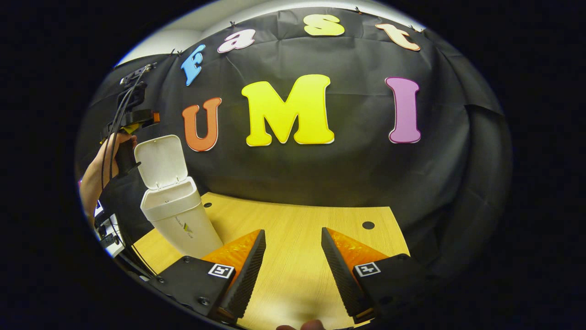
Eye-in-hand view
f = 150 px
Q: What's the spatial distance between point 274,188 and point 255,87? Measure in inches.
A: 19.9
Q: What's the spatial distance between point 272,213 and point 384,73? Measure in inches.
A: 32.6
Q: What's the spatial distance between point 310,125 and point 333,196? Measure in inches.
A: 13.8
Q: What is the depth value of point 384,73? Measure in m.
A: 0.345
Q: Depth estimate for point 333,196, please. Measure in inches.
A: 24.1
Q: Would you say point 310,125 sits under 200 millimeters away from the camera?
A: no
